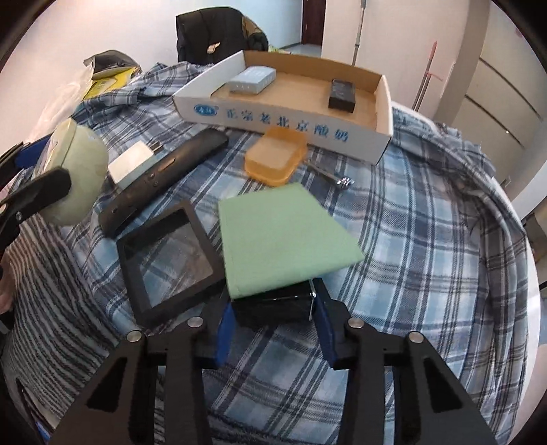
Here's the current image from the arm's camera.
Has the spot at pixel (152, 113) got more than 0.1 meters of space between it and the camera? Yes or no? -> Yes.
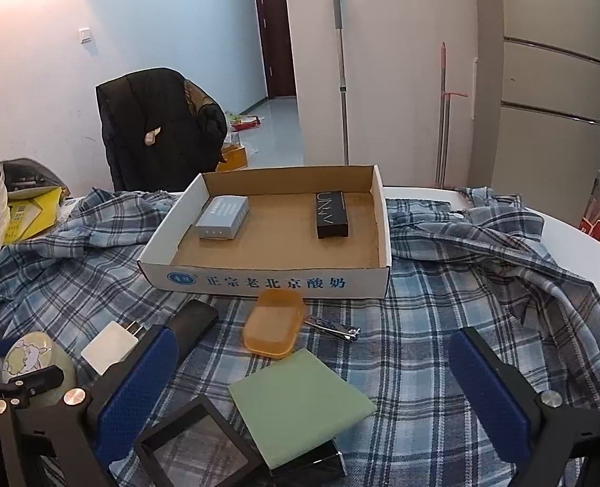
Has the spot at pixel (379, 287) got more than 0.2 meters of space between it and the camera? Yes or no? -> Yes.
